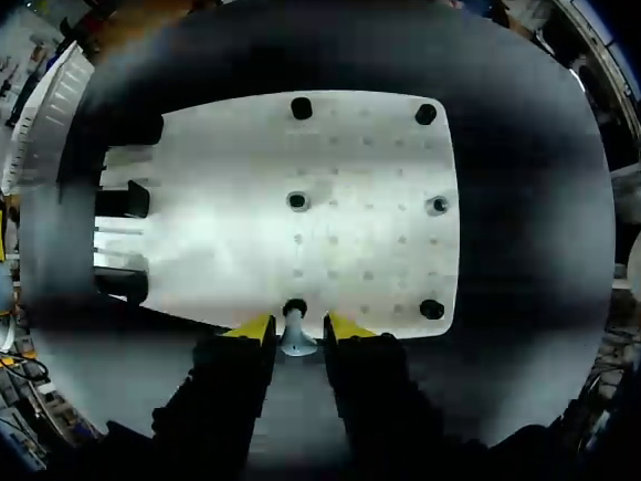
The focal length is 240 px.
Prompt: what is distance of the surface at 423,156 to the camera
I need it in inches. Reply in plain English.
Response: The surface at 423,156 sits about 5.1 in away.

Prompt: Looking at this photo, what's the depth of the surface at 188,133? I need it in inches. Reply in plain English.
Response: About 5.5 in.

Prompt: How long would a straight line from the board near 332,196 to the surface at 473,125 be? I need it in inches. Reply in plain English.
Response: Best guess: 5.0 in.

Prompt: How far apart are the small white earbud near 296,341 and the surface at 310,52 in real space, point to point? I need it in inches. Reply in plain English.
Response: 7.9 in or so.

Prompt: What distance separates the small white earbud near 296,341 from the camera? I need it in inches. Reply in plain English.
Response: Its depth is about 3.8 in.

Prompt: The board near 332,196 — depth? I need it in inches. Reply in plain English.
Response: It's about 5.2 in away.

